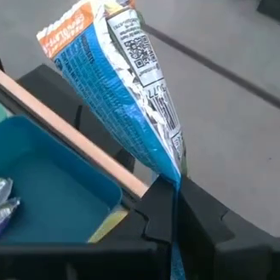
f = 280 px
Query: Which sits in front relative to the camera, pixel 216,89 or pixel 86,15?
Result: pixel 86,15
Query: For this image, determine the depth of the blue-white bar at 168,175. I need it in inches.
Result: 3.8
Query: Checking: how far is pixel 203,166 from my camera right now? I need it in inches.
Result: 56.7
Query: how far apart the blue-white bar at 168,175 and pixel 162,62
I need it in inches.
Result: 73.3
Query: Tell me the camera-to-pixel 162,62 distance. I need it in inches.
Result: 73.7
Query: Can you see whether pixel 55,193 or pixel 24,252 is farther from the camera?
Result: pixel 55,193
